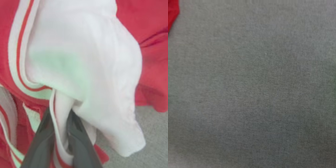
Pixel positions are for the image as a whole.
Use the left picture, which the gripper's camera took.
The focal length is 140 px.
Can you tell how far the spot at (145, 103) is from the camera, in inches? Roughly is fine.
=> The camera is 6 in from the spot at (145, 103).
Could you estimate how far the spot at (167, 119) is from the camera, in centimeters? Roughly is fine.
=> Close to 16 cm.
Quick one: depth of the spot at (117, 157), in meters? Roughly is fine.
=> I'd say 0.13 m.
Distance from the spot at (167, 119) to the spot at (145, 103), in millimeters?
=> About 30 mm.
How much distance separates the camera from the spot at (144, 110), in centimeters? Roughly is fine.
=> About 15 cm.
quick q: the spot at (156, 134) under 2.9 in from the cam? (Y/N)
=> N.
